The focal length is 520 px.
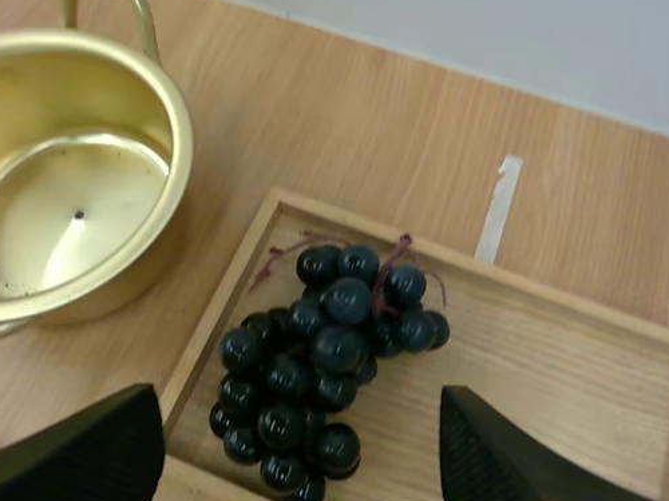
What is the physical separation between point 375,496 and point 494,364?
0.092 meters

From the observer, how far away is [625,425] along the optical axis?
25.9 cm

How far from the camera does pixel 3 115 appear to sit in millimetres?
311

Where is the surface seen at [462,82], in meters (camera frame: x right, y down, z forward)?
(0.090, -0.119, 0.365)

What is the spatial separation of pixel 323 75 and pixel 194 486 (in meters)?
0.272

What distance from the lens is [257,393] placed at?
23.1 cm

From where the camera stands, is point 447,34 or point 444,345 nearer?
point 444,345

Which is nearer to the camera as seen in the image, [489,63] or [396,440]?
[396,440]

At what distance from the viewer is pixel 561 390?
0.877 ft

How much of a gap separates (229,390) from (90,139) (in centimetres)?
20.4

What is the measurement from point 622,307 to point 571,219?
0.062 meters

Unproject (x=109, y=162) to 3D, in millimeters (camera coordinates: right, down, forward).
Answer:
(-142, -56, 335)

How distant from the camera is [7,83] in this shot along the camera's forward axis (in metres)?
0.301

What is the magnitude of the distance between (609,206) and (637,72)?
0.280ft

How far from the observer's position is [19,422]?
274 millimetres

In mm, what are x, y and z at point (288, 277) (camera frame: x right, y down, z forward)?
(-26, 15, 296)

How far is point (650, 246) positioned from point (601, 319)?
78 mm

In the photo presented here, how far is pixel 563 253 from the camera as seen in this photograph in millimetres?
310

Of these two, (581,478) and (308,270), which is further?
(308,270)

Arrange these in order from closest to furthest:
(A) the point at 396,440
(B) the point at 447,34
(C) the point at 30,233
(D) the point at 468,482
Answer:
(D) the point at 468,482 < (A) the point at 396,440 < (C) the point at 30,233 < (B) the point at 447,34

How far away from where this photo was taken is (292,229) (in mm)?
308

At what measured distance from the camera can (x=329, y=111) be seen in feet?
1.166

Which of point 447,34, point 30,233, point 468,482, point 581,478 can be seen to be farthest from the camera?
point 447,34
